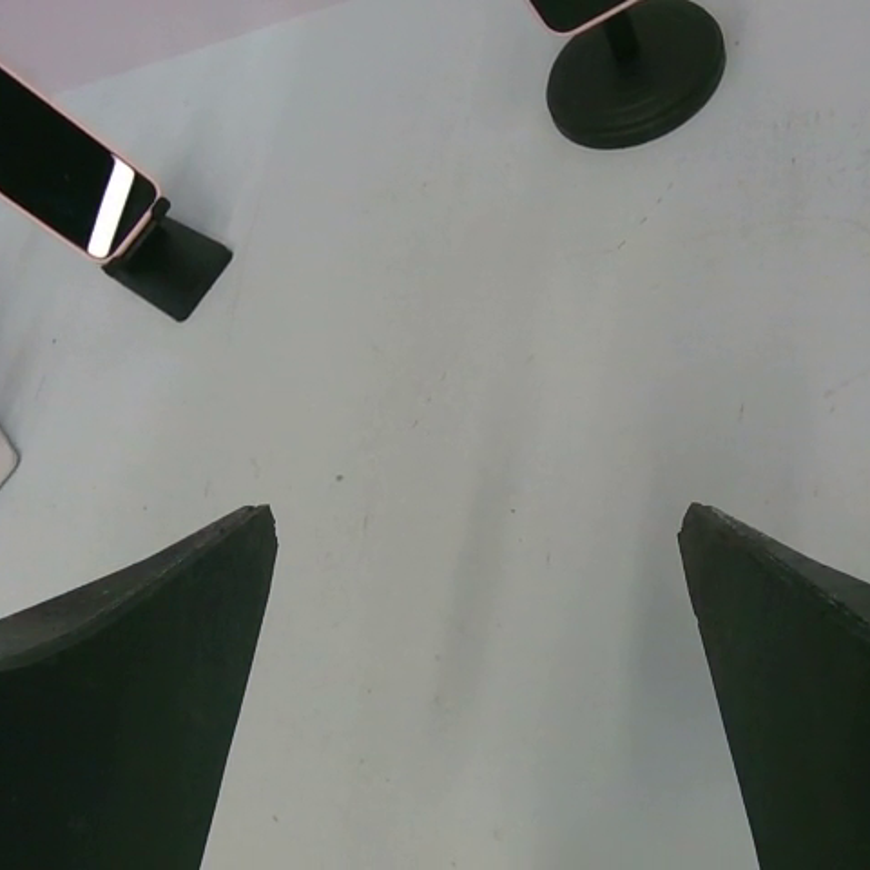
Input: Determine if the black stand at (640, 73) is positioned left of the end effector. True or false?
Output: False.
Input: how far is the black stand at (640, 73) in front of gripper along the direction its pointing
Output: 362 millimetres.
